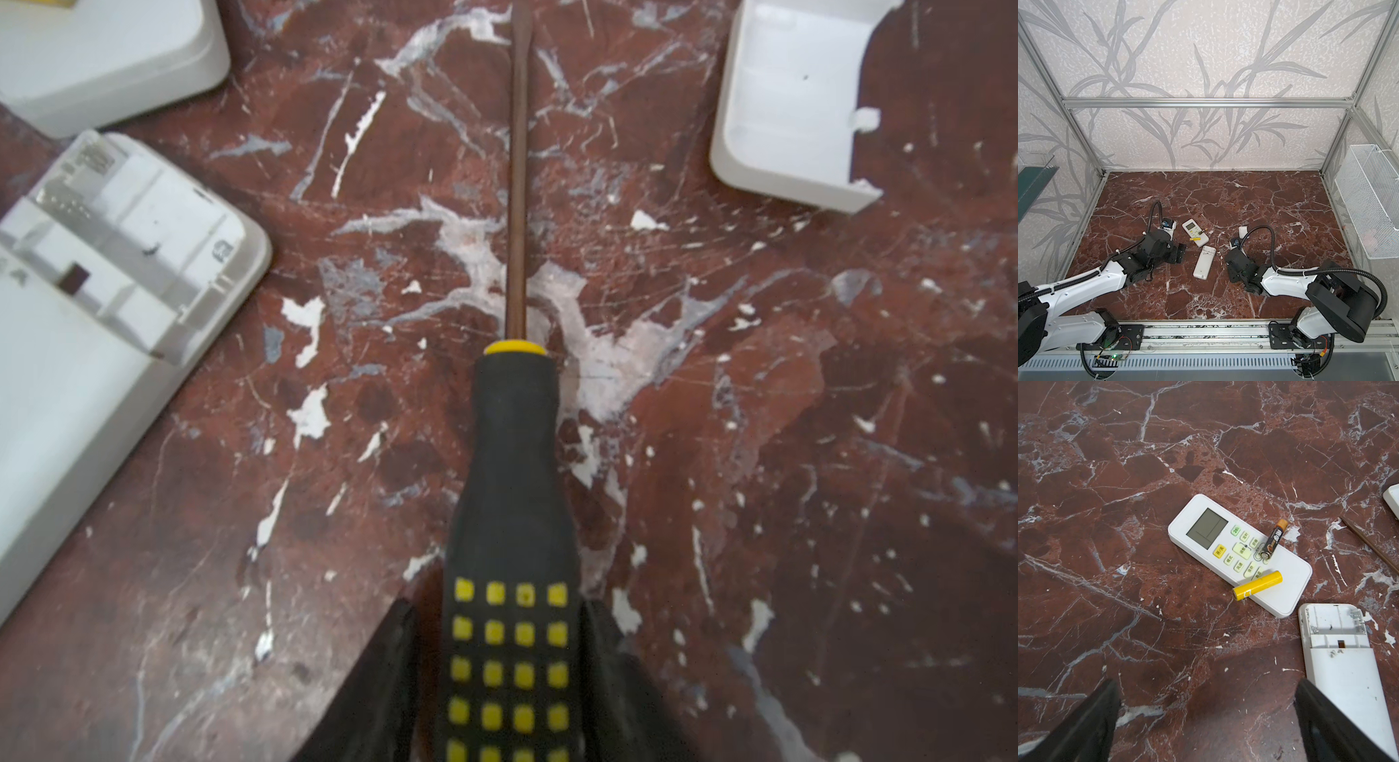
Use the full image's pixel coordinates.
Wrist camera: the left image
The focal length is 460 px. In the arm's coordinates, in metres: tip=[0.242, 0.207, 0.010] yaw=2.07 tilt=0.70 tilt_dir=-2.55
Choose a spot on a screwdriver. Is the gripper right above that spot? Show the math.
Screwdriver: at (511, 515)
Where the gripper would land: (485, 622)
Offset right in the picture ≈ 0.007 m
Offset up in the picture ≈ 0.020 m
Picture right, in the arm's axes = (cos(yaw), sin(yaw)) = (cos(2.07), sin(2.07)) = (-0.479, 0.878)
Picture up, in the arm's axes = (-sin(yaw), cos(yaw)) = (-0.878, -0.479)
Move = offset right · picture right + offset up · picture up = 0.007 · (-0.479, 0.878) + 0.020 · (-0.878, -0.479) = (-0.021, -0.003) m
New position = tip + move = (0.242, 0.207) + (-0.021, -0.003) = (0.221, 0.204) m
Length of the move = √((-0.021)² + (-0.003)²) = 0.021 m
Lined up (within 0.02 m)? 0.021 ≥ 0.02, so no
